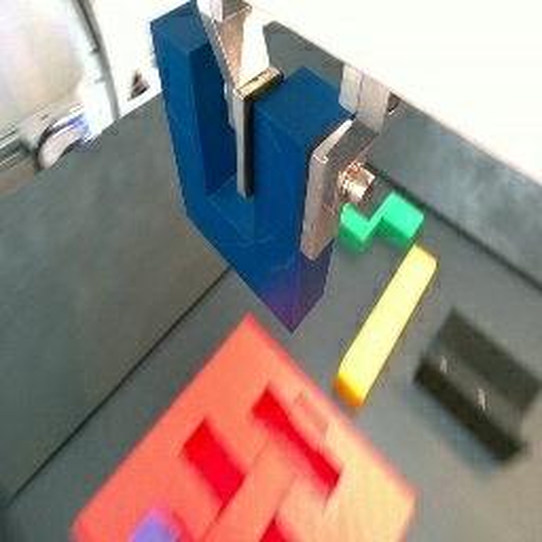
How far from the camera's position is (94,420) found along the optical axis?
405 mm

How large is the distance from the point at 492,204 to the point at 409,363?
25.3cm

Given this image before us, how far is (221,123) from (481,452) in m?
0.41

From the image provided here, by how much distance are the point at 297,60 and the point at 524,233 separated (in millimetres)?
414

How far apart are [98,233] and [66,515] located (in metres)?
0.24

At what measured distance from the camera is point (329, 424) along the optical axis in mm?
350

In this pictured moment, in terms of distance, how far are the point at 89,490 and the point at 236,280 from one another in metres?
0.27

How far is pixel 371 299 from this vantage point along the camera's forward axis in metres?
0.49

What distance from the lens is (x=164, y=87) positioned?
0.19 meters

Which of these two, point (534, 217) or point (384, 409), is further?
point (534, 217)

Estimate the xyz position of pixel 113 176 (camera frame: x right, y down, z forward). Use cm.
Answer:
(-19.0, -9.1, 41.3)

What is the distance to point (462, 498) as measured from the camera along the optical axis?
1.201ft

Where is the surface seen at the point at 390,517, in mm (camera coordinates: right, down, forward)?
(119, 173, 310)

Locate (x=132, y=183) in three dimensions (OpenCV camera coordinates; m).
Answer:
(-0.170, -0.087, 0.425)

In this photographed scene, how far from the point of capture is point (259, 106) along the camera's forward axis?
136mm

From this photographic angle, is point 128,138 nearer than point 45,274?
No

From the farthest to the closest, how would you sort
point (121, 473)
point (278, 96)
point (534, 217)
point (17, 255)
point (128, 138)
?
point (534, 217)
point (128, 138)
point (17, 255)
point (121, 473)
point (278, 96)

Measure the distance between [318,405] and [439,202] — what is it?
369 mm

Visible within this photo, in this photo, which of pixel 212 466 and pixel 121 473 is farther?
pixel 212 466

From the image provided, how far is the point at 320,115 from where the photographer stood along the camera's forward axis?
0.13 m

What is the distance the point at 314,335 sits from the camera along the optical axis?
0.46 m

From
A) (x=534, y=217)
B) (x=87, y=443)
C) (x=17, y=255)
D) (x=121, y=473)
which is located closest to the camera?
(x=121, y=473)

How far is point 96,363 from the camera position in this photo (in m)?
0.41
